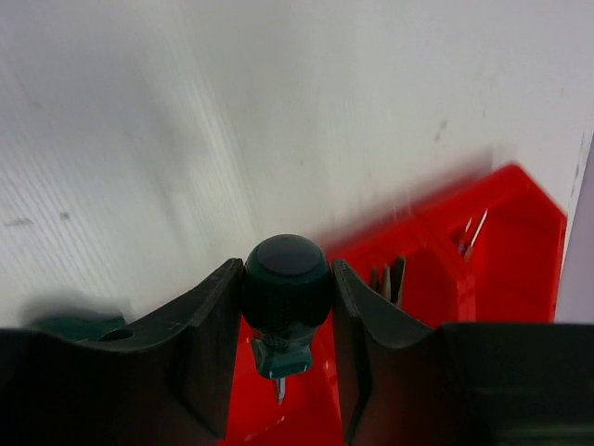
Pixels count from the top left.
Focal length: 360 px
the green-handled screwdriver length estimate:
5.9 cm
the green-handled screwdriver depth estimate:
12.4 cm
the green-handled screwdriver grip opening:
2.9 cm
